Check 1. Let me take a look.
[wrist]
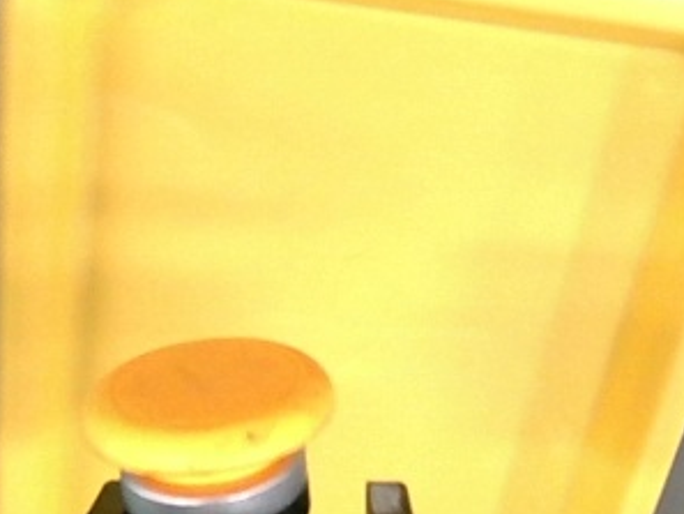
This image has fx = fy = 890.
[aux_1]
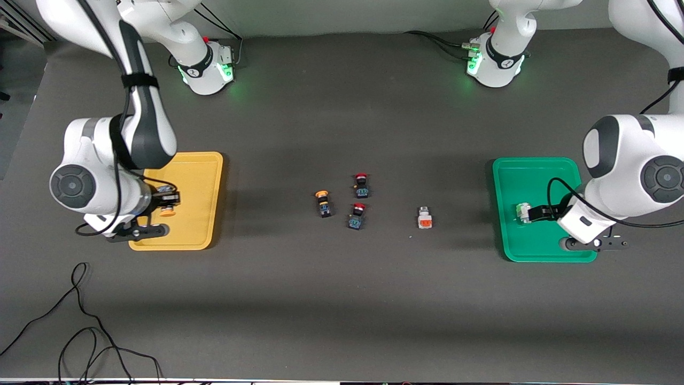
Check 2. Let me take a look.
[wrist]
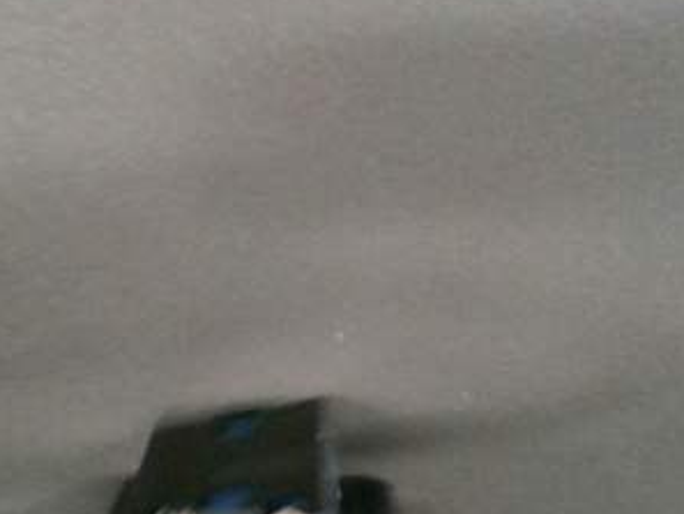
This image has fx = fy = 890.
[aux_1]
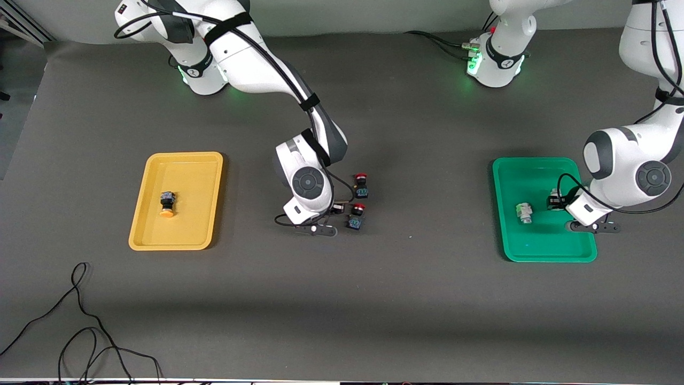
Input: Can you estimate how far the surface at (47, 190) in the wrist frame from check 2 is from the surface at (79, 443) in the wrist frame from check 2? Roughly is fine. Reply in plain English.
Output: They're about 5 centimeters apart.
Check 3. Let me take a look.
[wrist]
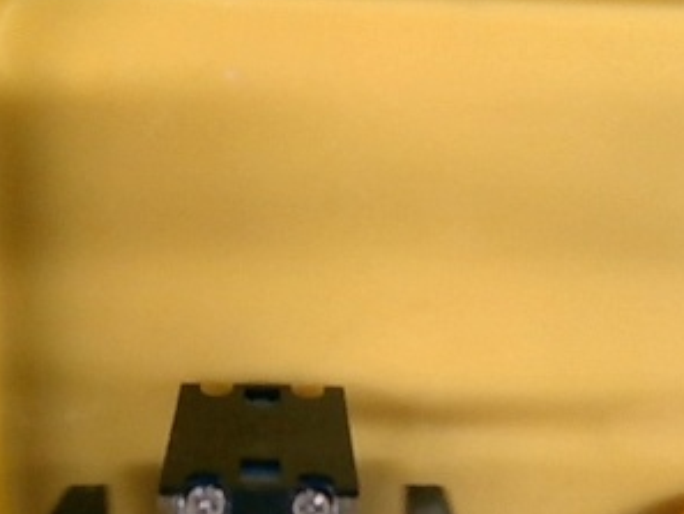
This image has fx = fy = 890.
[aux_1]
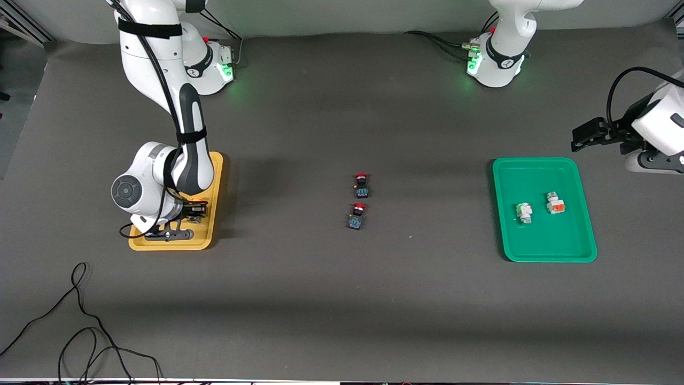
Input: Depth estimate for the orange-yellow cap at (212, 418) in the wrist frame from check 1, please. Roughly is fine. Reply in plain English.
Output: It's about 13 centimeters away.
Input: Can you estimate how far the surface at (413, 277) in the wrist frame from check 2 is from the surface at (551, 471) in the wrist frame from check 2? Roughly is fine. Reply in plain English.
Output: approx 4 centimeters
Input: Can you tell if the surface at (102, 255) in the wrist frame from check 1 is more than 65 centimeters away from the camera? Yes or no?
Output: no
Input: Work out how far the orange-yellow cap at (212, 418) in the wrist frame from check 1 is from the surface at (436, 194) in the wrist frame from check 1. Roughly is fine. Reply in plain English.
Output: Straight line: 22 centimeters.
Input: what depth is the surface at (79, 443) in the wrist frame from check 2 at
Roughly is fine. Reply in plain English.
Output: I'd say 16 centimeters.
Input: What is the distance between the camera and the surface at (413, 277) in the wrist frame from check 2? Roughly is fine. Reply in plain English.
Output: 15 centimeters.
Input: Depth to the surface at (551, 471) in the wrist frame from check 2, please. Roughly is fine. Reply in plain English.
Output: The surface at (551, 471) in the wrist frame from check 2 sits about 16 centimeters away.
